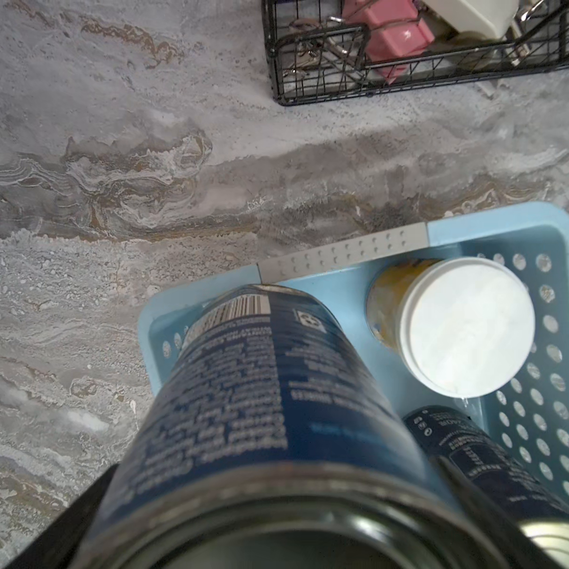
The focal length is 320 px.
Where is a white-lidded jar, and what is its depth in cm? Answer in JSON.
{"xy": [466, 325], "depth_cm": 15.1}
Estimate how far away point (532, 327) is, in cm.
15.2
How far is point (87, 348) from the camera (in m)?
0.24
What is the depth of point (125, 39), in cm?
21.3
